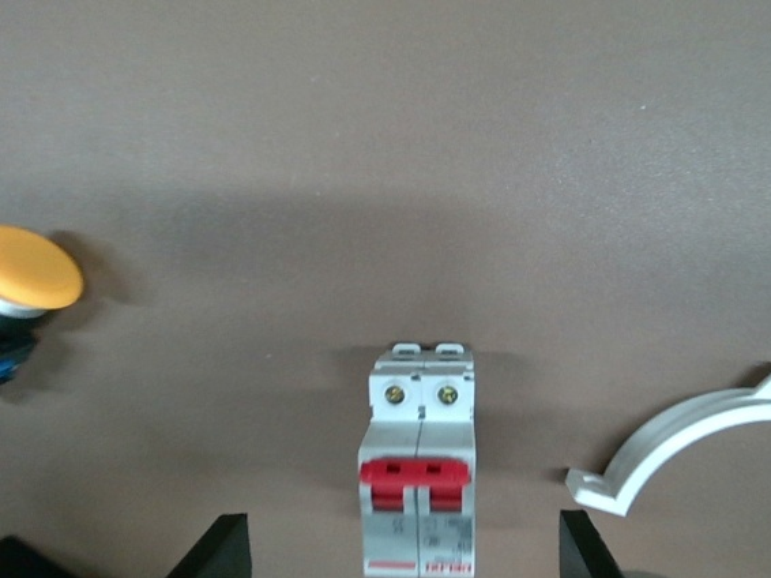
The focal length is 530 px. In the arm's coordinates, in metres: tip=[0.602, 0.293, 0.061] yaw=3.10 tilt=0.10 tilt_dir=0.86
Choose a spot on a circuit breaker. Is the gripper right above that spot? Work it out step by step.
Circuit breaker: pixel (417, 465)
Going straight down, the gripper lands at: (404, 521)
Error right in the image: about 0.005 m
Error up in the image: about 0.022 m
Image right, in the arm's axes = (cos(yaw), sin(yaw)) = (cos(3.10), sin(3.10)) = (-0.999, 0.042)
Image up, in the arm's axes = (-sin(yaw), cos(yaw)) = (-0.042, -0.999)
Move = error right * image right + error up * image up = 0.005 * (-0.999, 0.042) + 0.022 * (-0.042, -0.999) = (-0.006, -0.022) m
New position = tip + move = (0.602, 0.293) + (-0.006, -0.022) = (0.596, 0.271) m
Distance to move = sqrt((-0.006)^2 + (-0.022)^2) = 0.023 m
Lined up (within 0.02 m)? 0.023 >= 0.02, so no
